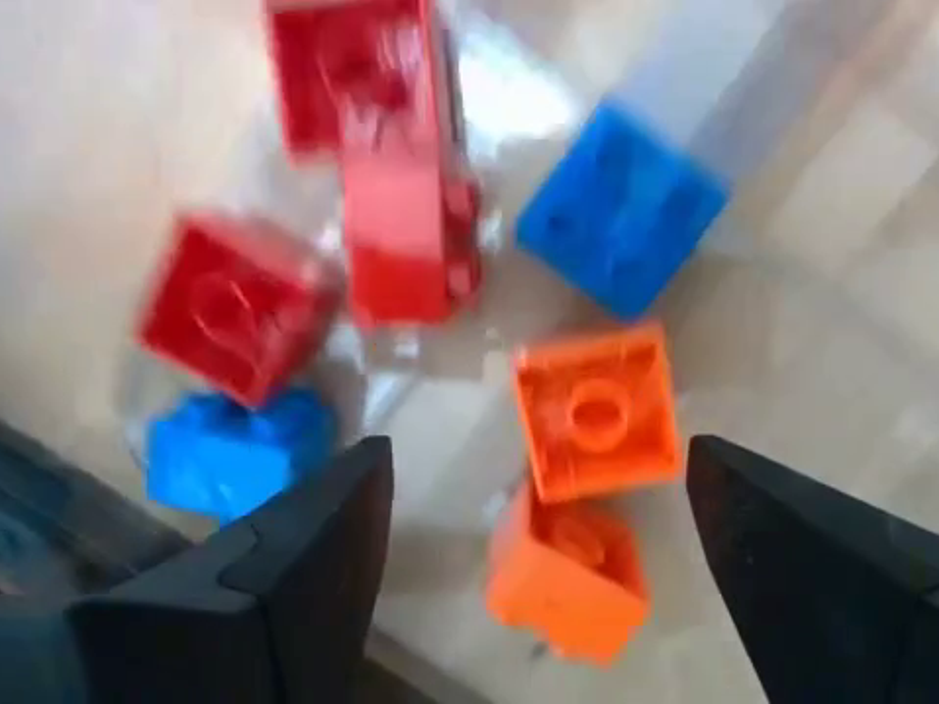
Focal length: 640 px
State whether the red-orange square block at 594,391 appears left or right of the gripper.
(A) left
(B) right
B
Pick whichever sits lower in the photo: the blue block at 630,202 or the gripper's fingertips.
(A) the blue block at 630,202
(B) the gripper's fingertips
B
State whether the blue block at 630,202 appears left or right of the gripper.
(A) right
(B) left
A
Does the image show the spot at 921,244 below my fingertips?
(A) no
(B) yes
A
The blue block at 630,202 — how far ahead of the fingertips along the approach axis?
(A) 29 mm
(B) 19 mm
A
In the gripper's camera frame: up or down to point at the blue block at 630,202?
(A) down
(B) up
B
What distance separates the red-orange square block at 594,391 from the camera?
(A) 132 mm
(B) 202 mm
A
